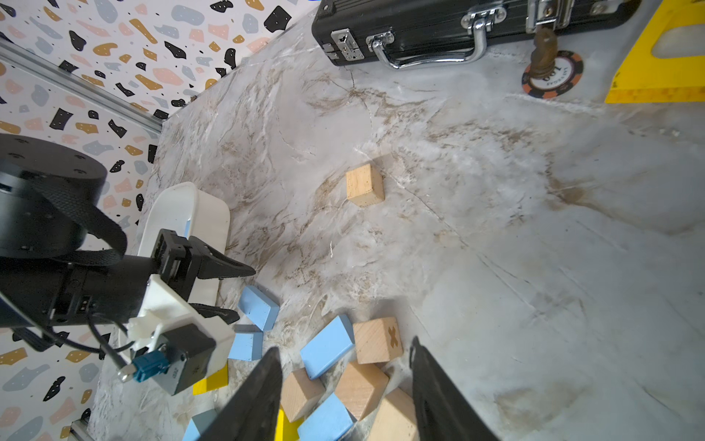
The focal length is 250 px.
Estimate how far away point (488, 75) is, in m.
0.236
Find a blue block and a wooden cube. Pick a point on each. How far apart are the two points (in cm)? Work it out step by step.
Blue block: pixel (334, 340), depth ≈ 24.0 cm
Wooden cube: pixel (378, 339), depth ≈ 20.1 cm
Difference in the image plane ≈ 4.2 cm
Depth difference = 24.0 - 20.1 = 3.9 cm
Distance = √(difference in the image plane² + depth difference²) = √(4.2² + 3.9²) = 5.7 cm
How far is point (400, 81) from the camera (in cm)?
29.1
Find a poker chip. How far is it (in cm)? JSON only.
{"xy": [552, 86], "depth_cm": 20.3}
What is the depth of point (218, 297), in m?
0.377
